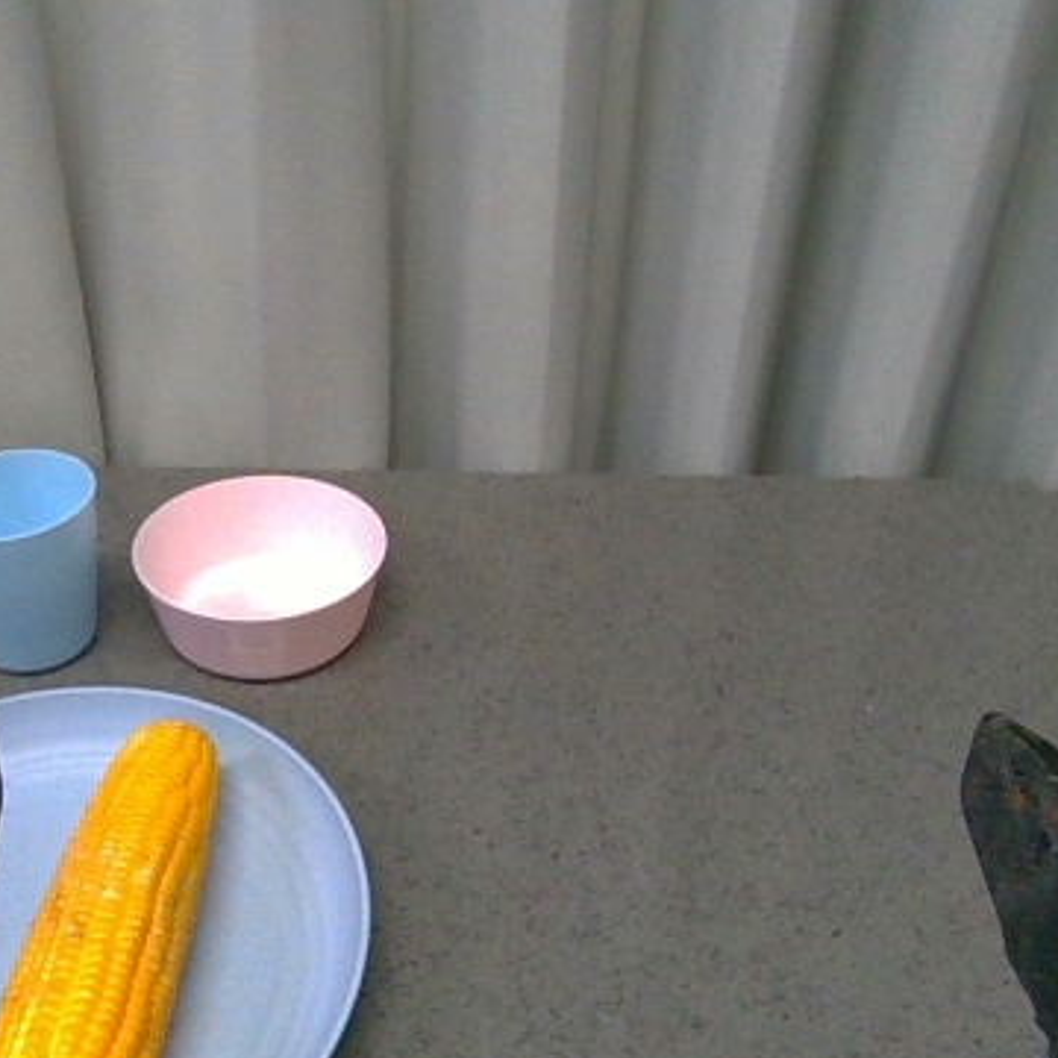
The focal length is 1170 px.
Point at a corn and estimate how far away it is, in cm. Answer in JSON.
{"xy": [77, 1033], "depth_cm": 33.2}
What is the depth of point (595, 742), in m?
0.499
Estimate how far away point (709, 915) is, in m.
0.421
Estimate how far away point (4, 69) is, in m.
0.589
